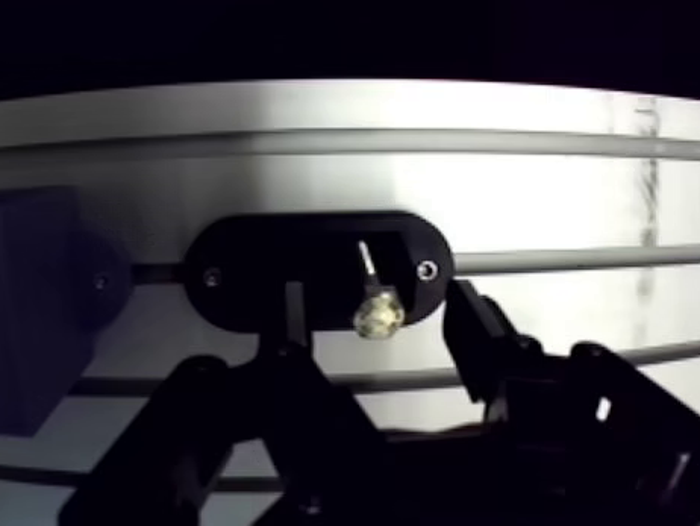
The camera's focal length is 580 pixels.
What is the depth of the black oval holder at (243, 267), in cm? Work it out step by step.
True span ≈ 10.6 cm
Opposite edges: (180, 275), (455, 266)
Span in the image = sqrt((455 - 180)^2 + (275 - 266)^2) = 275 px
Distance from the camera = focal length * true span / span in the image = 580 * 10.6 / 275 = 22.4 cm
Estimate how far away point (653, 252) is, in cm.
23.3
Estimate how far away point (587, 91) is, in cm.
21.5
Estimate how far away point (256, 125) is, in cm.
21.9
